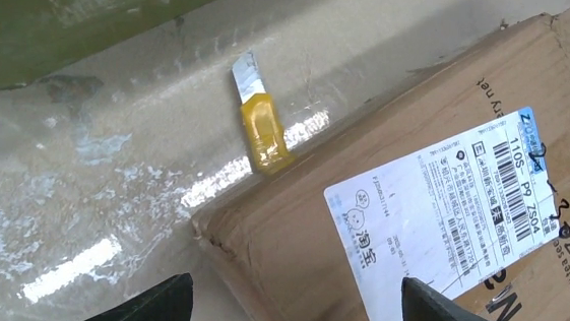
Of the box at <271, 241> and the yellow utility knife at <271, 155>, the more distant from the viewpoint is the yellow utility knife.
A gripper closing on the white label at <451, 211> needs an opening of about 74 millimeters.
